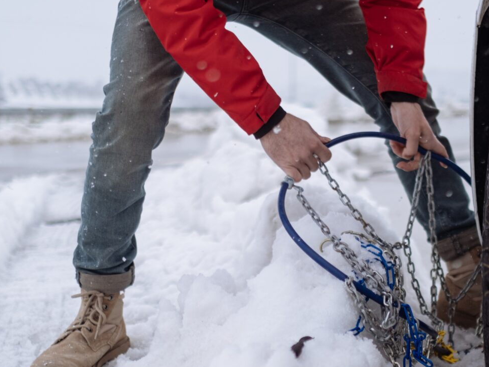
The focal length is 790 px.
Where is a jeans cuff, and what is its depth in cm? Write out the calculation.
Pixel: (106, 281)
Endpoints: (78, 283), (134, 280)
Apparent size = sqrt((134 - 78)^2 + (283 - 280)^2) = 56 px
True size: about 11.0 cm
Depth = focal length * true size / apparent size = 790 * 11.0 / 56 = 155.2 cm
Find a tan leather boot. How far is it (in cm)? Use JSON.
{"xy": [82, 347], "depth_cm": 147.2}
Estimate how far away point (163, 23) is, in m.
1.289
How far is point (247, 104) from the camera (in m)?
1.320
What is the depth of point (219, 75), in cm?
130.0
